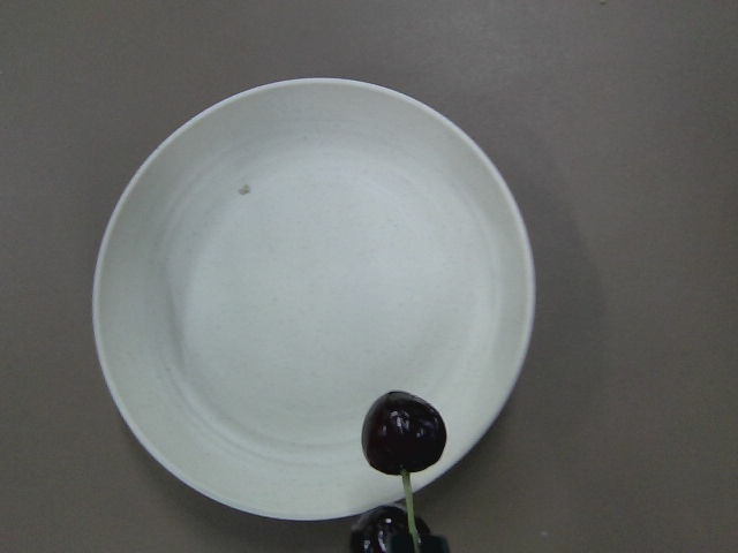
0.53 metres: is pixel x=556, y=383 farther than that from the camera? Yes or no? no
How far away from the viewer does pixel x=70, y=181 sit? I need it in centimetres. Looks like 29.1 centimetres.
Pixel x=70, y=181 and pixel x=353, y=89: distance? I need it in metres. It's about 0.165 metres.
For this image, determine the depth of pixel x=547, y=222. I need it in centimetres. It's roughly 26.0 centimetres from the lens.
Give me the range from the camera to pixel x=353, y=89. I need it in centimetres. I'd say 25.4 centimetres.
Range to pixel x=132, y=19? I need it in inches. That's 12.1 inches.
